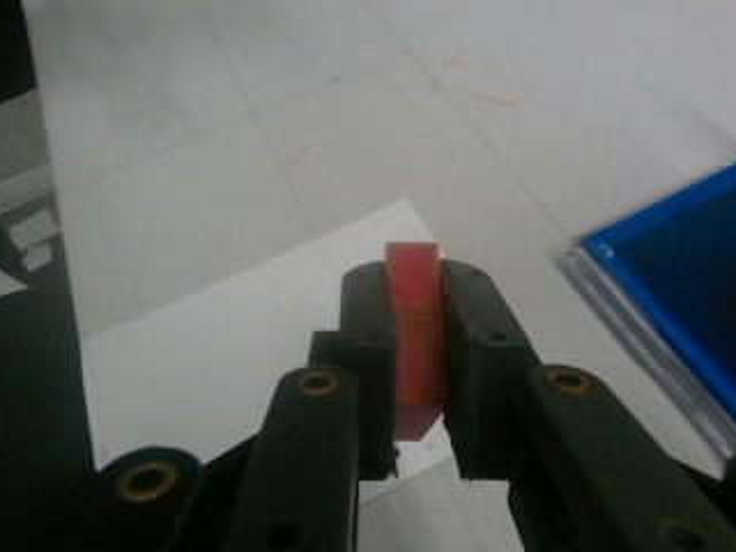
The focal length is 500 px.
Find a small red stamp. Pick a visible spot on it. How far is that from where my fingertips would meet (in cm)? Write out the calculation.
Where the fingertips would meet: at (406, 304), depth ≈ 11.2 cm
Small red stamp: at (412, 334), depth ≈ 9.4 cm
Forward = object depth - fingertip depth = 9.4 - 11.2 = -1.8 cm
Right of the fingertips ≈ 0.0 cm
Down from the fingertips ≈ 0.5 cm
Straight-line distance = sqrt(forward^2 + right^2 + down^2) = sqrt((-1.8)^2 + 0.0^2 + 0.5^2) = 1.9 cm
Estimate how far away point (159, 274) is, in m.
0.218
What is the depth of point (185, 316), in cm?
20.5
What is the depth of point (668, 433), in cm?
16.4
